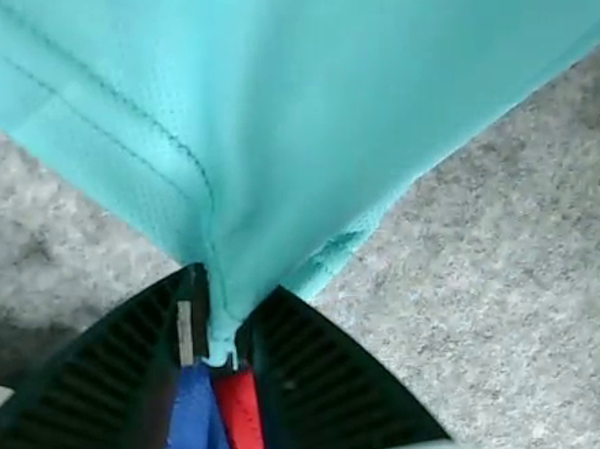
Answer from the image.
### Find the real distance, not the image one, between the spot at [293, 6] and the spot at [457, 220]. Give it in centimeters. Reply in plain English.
Somewhere around 8 cm.

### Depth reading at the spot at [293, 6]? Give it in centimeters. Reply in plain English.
Roughly 12 cm.

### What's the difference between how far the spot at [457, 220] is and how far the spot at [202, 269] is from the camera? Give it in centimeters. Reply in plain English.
4 cm, approximately.

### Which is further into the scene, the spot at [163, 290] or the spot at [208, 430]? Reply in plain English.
That would be the spot at [208, 430].

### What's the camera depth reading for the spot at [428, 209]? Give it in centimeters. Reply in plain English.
Looks like 16 cm.

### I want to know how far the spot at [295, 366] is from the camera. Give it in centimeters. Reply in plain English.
It's 10 cm away.

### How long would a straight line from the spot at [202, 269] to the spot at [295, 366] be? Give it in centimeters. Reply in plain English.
About 4 cm apart.

